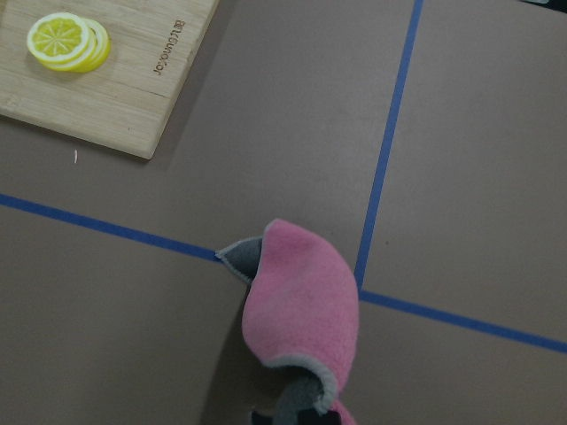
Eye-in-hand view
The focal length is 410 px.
The distance from the camera to the spot at pixel (167, 87) is 41.5 centimeters.
The real-world distance between the spot at pixel (268, 222) and the spot at pixel (446, 258) is approximately 17.9 centimeters.
Relative to the camera, the spot at pixel (473, 207) sits at a depth of 42.1 centimeters.
